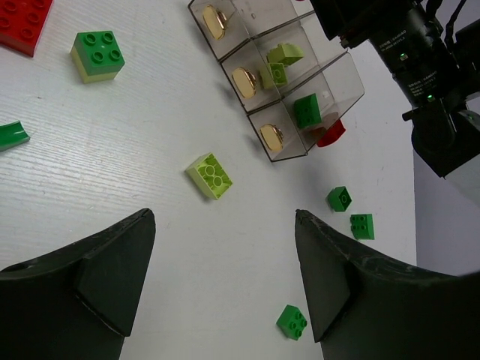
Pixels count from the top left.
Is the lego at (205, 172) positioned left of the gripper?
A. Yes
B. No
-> A.
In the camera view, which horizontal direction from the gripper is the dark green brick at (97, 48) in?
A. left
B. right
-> A.
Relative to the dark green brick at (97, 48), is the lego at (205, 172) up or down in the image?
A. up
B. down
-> B.
